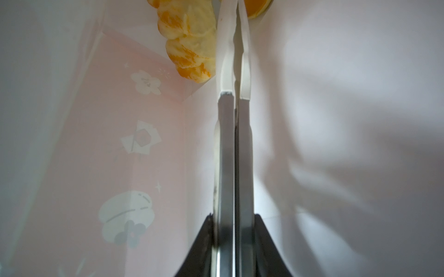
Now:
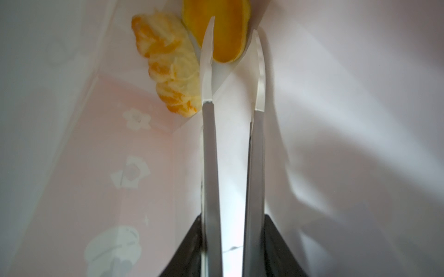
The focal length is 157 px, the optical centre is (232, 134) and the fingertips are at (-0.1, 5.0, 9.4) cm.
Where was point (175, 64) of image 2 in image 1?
[189, 14]
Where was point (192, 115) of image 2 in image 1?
[205, 82]
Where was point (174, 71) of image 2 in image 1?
[187, 24]
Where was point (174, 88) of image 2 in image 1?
[186, 47]
